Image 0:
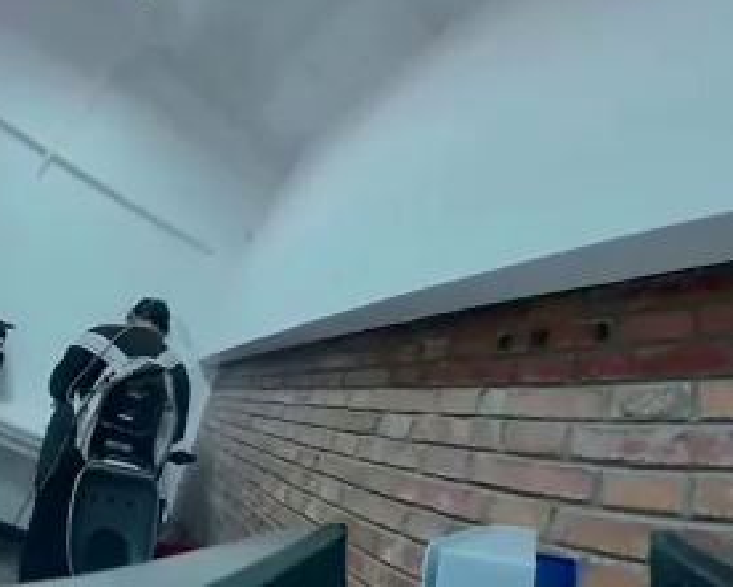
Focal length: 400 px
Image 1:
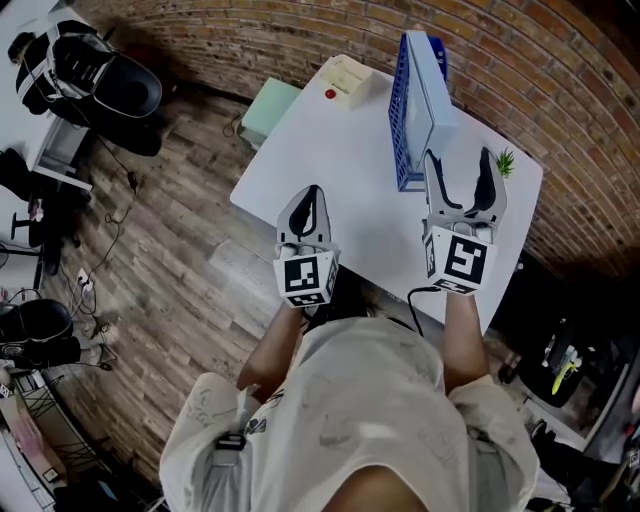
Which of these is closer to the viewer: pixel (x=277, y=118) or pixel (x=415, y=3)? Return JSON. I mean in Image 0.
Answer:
{"estimate": "pixel (x=415, y=3)"}
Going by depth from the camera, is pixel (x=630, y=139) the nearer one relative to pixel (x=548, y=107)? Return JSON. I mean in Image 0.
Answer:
{"estimate": true}
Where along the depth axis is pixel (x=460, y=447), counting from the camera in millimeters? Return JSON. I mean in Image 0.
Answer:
{"estimate_mm": 651}
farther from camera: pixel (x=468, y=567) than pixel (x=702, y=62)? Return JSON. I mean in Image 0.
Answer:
{"estimate": false}
